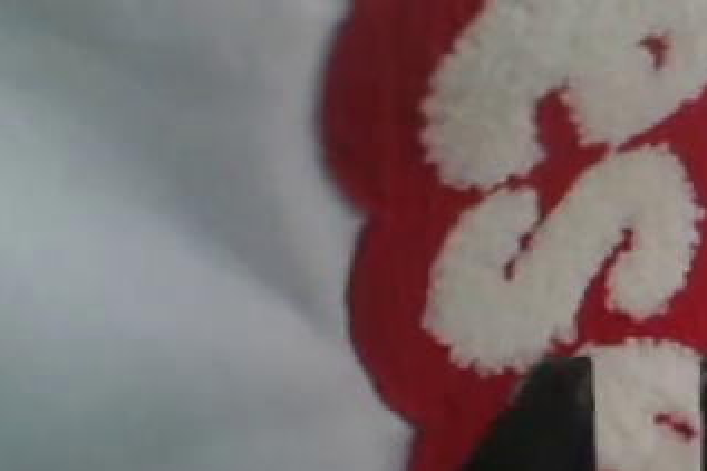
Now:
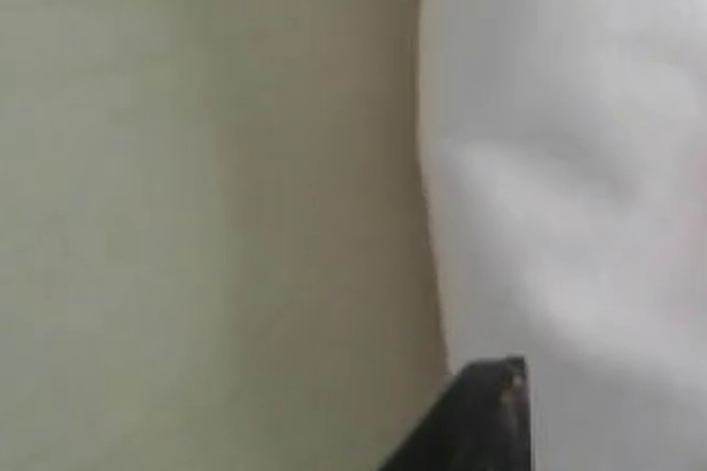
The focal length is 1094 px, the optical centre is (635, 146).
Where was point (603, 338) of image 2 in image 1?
hidden
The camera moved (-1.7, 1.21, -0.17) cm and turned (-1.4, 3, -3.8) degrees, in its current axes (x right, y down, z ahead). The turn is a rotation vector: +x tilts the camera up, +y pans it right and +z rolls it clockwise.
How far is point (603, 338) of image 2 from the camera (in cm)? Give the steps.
In image 1: hidden, so can't triangulate
Depth by eye: about 16.8 cm
